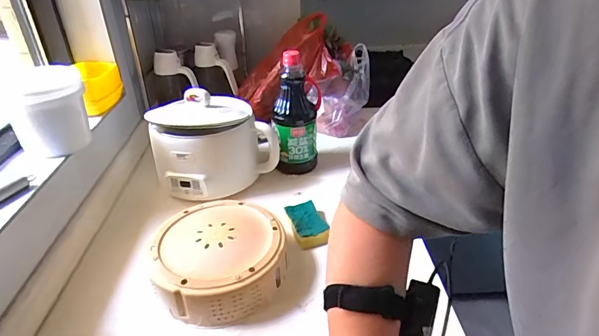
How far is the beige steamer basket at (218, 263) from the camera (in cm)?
62.8
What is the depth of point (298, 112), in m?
0.80
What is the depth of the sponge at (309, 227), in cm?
72.6
